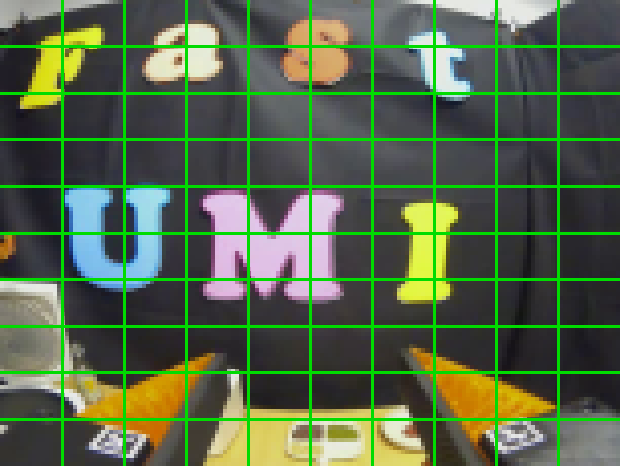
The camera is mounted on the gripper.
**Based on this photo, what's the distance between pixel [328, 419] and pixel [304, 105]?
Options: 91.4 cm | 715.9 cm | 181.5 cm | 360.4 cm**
91.4 cm

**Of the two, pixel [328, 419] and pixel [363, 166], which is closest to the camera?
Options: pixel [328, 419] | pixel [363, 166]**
pixel [328, 419]

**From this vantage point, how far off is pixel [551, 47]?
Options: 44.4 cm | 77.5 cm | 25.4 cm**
77.5 cm

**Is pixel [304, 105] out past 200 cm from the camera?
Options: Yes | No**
No

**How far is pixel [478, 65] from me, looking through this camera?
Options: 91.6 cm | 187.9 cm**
91.6 cm

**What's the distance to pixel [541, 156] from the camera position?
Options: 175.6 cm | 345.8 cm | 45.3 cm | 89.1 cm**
89.1 cm

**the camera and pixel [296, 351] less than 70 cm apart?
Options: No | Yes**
No

